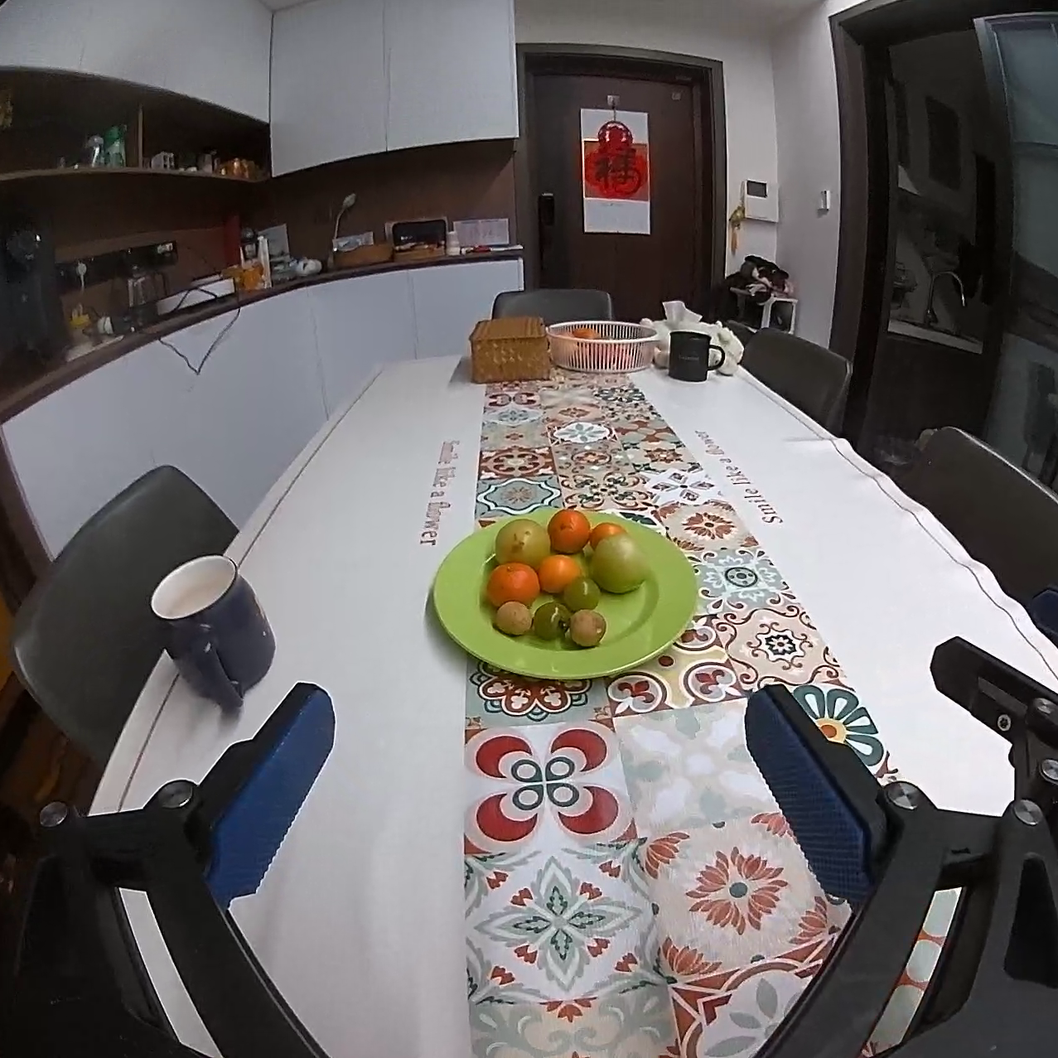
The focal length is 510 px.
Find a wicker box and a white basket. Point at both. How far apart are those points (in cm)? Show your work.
Wicker box: pixel (510, 350), depth ≈ 96.3 cm
White basket: pixel (620, 346), depth ≈ 99.1 cm
Gap across the image ≈ 22.7 cm
Depth gap = 99.1 - 96.3 = 2.8 cm
Distance = sqrt(gap across the image^2 + depth gap^2) = sqrt(22.7^2 + 2.8^2) = 22.9 cm
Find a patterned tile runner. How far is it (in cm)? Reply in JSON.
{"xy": [649, 907], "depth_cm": 21.7}
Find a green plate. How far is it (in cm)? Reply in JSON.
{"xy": [644, 619], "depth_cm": 39.8}
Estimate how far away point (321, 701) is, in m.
0.107
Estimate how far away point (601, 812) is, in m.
0.271
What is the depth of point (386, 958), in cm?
19.2
